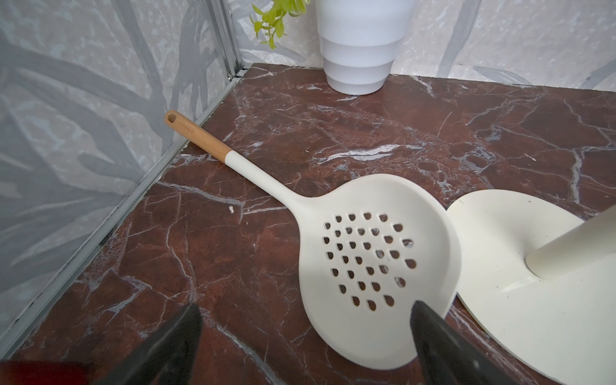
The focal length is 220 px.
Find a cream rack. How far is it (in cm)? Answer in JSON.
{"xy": [520, 300], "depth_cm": 15.1}
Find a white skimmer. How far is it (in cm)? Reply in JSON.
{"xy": [337, 206], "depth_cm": 18.1}
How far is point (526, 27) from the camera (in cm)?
30.4
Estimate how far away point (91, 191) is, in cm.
25.1
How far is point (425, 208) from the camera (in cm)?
12.7
